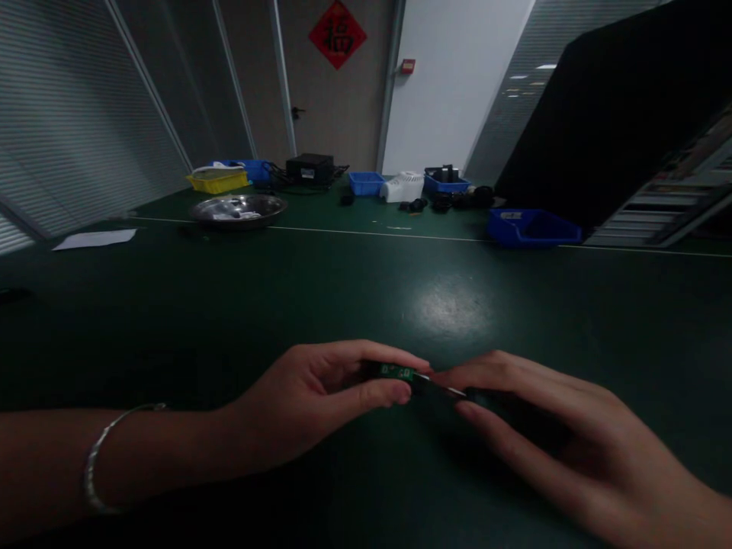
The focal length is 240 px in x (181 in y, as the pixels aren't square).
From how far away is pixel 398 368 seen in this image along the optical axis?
16.7 centimetres

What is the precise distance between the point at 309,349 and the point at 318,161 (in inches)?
32.80

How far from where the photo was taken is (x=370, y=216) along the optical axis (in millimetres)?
577

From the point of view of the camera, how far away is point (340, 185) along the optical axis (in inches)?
30.27

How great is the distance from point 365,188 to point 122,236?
59.6cm

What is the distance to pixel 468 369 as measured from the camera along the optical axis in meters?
0.151

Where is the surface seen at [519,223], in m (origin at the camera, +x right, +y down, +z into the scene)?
(0.326, -0.148, 0.524)

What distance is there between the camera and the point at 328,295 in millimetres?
550

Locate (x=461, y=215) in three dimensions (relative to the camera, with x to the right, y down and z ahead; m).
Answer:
(0.245, -0.203, 0.621)

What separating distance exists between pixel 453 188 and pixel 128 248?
0.850 m

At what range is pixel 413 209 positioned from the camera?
2.051 ft

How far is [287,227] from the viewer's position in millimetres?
497

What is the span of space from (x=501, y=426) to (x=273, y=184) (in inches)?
34.01

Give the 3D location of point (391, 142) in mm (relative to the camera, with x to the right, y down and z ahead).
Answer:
(286, -1997, 2609)

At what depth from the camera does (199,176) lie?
0.652 metres

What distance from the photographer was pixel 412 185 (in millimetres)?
635

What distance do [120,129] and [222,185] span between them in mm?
1724

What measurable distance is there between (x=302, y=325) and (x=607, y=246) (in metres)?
0.681
